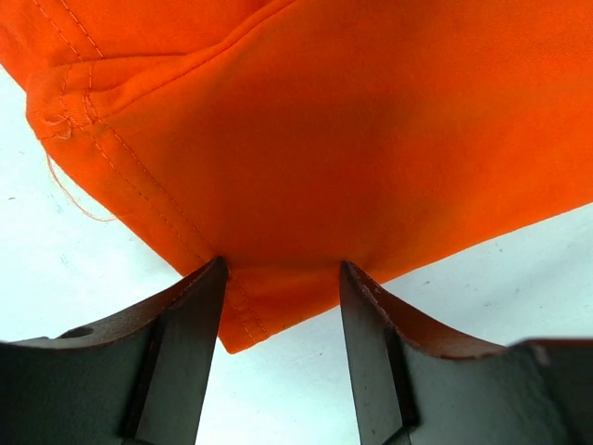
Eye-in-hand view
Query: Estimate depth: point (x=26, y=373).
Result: Roughly 4.6 cm.
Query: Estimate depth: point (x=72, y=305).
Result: Roughly 16.1 cm.
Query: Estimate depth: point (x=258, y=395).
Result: Roughly 20.0 cm.
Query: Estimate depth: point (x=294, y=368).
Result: Roughly 19.0 cm.
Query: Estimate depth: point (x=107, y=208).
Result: Roughly 11.8 cm.
